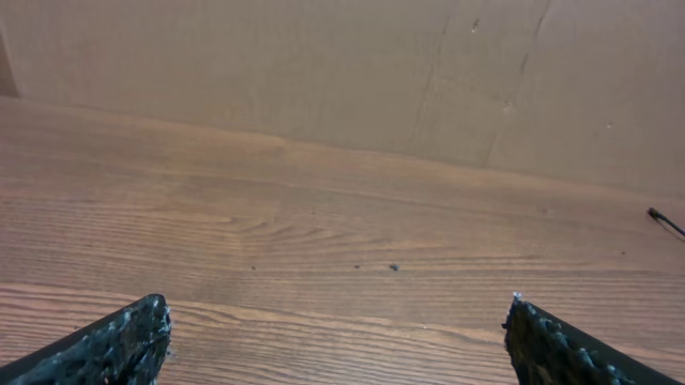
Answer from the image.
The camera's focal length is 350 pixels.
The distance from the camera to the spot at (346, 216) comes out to forty-three centimetres.
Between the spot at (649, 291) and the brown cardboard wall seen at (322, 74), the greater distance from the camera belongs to the brown cardboard wall seen at (322, 74).
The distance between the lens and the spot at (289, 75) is fifty-seven centimetres.
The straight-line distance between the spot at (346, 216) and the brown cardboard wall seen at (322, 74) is twenty-six centimetres.
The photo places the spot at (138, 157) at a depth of forty-eight centimetres.
